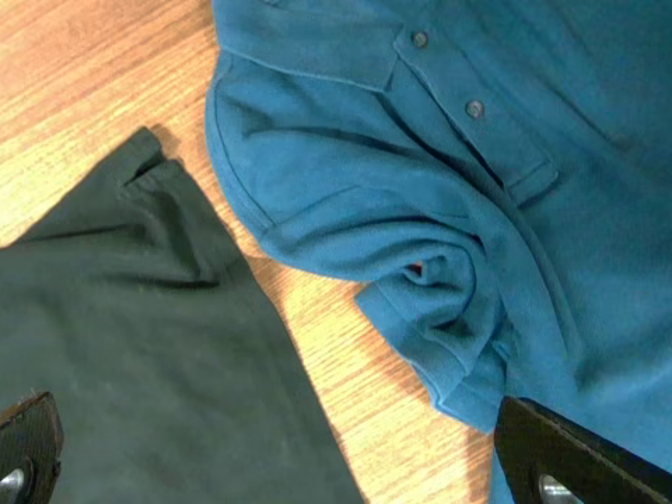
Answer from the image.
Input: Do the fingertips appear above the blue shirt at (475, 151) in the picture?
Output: No.
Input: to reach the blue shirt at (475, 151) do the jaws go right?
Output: Yes
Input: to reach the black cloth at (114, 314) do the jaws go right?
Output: No
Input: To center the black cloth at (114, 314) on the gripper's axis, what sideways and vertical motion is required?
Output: The gripper should go 12.0 centimeters to the left and 9.6 centimeters down.
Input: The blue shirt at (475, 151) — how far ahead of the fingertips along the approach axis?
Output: Estimated 22.8 centimeters.
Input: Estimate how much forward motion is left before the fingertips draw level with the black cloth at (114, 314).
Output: The black cloth at (114, 314) is 18.9 centimeters ahead.
